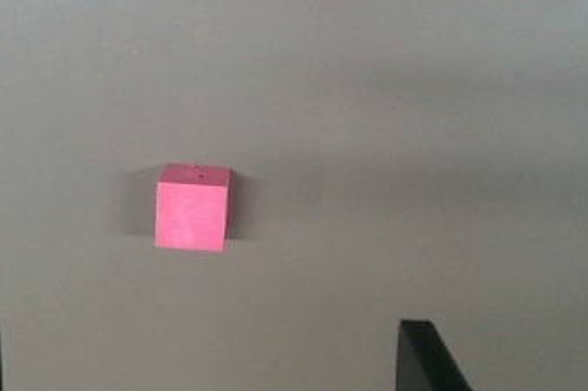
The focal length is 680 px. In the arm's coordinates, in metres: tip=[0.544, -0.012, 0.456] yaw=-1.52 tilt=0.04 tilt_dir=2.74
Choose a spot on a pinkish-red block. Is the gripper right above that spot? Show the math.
Pinkish-red block: at (192, 192)
Going straight down, the gripper lands at: (239, 109)
Error right in the picture ≈ -0.041 m
Error up in the picture ≈ -0.063 m
Picture right, in the arm's axes = (cos(yaw), sin(yaw)) = (cos(-1.52), sin(-1.52)) = (0.051, -0.999)
Picture up, in the arm's axes = (-sin(yaw), cos(yaw)) = (0.999, 0.051)
Move = error right · picture right + error up · picture up = -0.041 · (0.051, -0.999) + (-0.063) · (0.999, 0.051) = (-0.065, 0.038) m
New position = tip + move = (0.544, -0.012) + (-0.065, 0.038) = (0.479, 0.026) m
Distance to move = √((-0.065)² + 0.038²) = 0.075 m
Lined up (within 0.02 m)? 0.075 ≥ 0.02, so no
